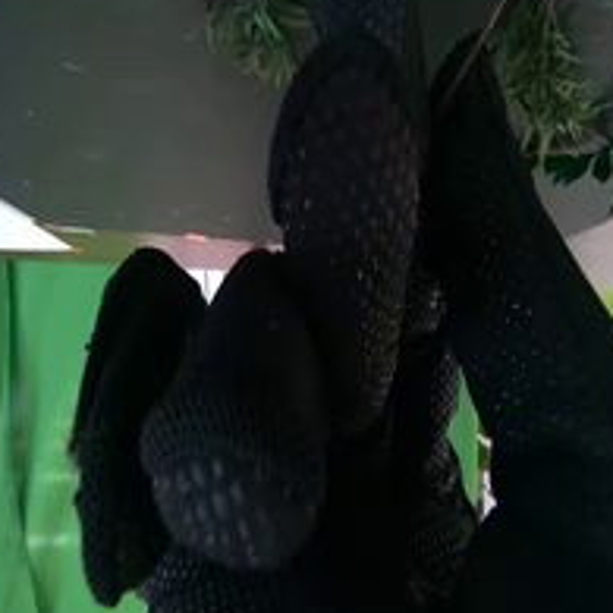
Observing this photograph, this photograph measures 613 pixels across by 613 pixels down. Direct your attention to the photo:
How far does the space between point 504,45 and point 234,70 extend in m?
0.09

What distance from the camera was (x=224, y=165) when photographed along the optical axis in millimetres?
188

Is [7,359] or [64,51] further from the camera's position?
[7,359]

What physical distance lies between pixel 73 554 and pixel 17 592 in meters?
0.16

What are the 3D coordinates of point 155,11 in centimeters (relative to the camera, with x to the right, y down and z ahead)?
(-4.5, -5.0, 10.6)

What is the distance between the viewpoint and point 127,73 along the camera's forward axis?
128 millimetres

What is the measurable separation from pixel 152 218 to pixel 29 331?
1.18m

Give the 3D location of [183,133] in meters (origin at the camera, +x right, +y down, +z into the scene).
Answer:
(-0.056, -0.044, 0.162)

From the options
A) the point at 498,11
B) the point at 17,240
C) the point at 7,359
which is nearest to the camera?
the point at 498,11

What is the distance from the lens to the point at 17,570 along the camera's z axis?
1.07 metres

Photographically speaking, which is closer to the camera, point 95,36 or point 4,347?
point 95,36

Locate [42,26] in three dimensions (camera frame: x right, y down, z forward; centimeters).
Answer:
(-8.2, -4.9, 10.9)

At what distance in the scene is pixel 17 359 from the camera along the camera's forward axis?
1.12 metres

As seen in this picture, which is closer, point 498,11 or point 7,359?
point 498,11

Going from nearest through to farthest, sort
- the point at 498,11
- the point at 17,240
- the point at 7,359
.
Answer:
the point at 498,11 → the point at 17,240 → the point at 7,359

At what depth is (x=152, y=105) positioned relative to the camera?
14.3 cm

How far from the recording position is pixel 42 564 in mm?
1088

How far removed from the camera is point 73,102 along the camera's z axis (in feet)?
0.46

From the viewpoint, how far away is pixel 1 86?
133 millimetres

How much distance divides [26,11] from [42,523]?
4.281 feet

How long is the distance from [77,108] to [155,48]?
0.05 meters

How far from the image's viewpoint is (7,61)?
122 millimetres

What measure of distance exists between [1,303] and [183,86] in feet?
4.56
